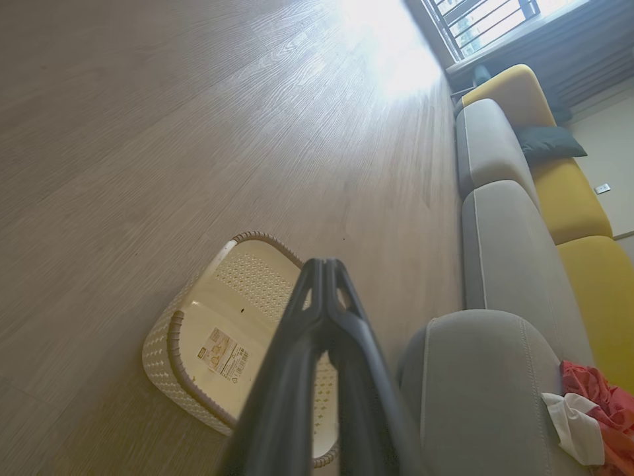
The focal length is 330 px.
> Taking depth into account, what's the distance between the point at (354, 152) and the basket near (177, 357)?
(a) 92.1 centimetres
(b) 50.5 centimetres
(a) 92.1 centimetres
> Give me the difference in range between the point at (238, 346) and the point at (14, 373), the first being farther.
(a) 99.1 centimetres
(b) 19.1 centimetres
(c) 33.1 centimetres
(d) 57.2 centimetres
(b) 19.1 centimetres
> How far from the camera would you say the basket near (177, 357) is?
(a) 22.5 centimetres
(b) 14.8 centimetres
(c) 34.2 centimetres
(c) 34.2 centimetres
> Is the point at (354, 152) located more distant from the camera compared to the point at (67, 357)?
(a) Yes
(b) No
(a) Yes
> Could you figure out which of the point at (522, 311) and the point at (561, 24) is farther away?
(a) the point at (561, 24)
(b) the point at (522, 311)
(a) the point at (561, 24)
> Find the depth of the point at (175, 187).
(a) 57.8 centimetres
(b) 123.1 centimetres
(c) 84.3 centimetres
(a) 57.8 centimetres
